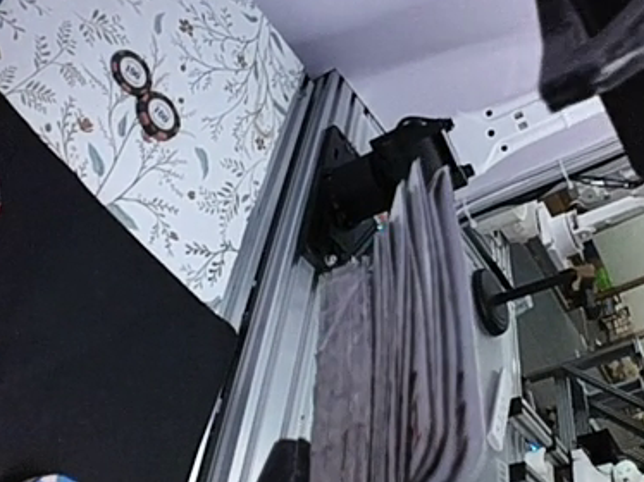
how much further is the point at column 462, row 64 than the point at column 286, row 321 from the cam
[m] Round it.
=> 0.22
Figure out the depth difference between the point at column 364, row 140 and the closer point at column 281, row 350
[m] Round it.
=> 0.26
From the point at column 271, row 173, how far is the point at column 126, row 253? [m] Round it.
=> 0.21
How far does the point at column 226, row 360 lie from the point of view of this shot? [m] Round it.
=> 0.41
